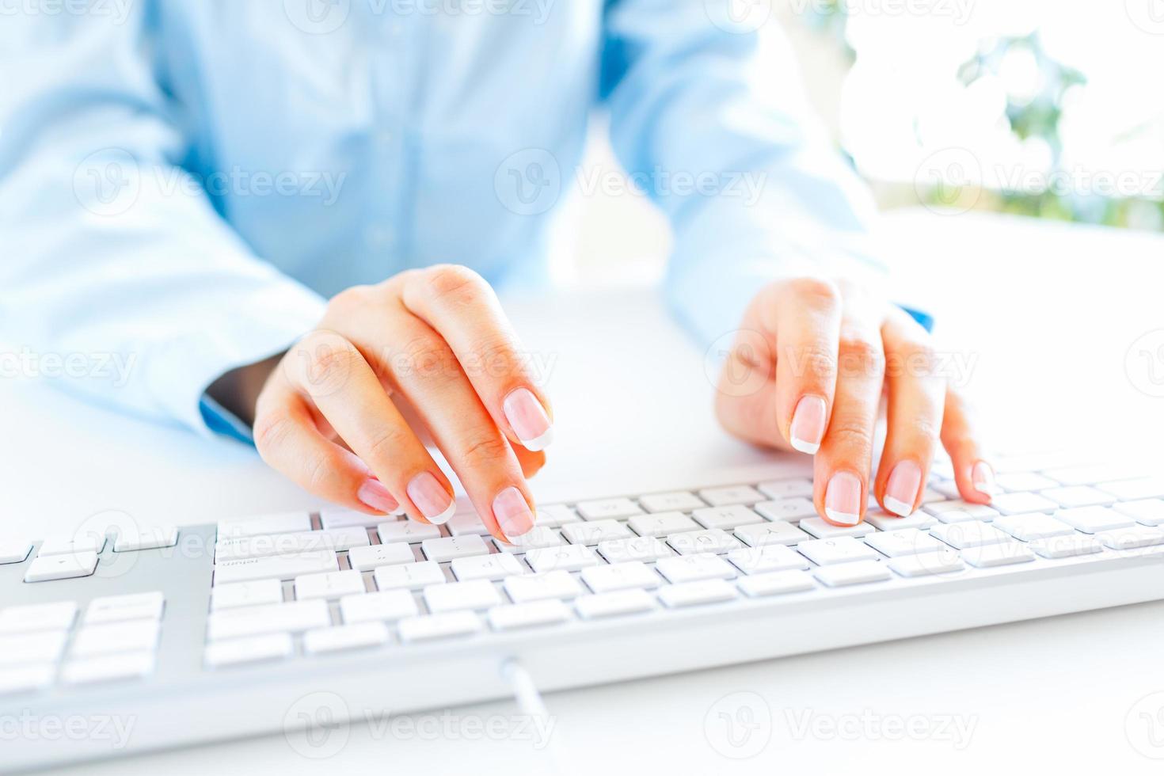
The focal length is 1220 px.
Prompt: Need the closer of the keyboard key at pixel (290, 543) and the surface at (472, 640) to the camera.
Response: The surface at (472, 640) is closest.

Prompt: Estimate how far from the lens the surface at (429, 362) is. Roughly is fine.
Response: Close to 36 cm.

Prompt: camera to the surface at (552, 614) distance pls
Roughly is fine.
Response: About 29 cm.

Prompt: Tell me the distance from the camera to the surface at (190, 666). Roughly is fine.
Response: 27 cm or so.

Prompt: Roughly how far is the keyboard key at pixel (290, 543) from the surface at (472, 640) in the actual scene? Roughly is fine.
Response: Close to 7 cm.

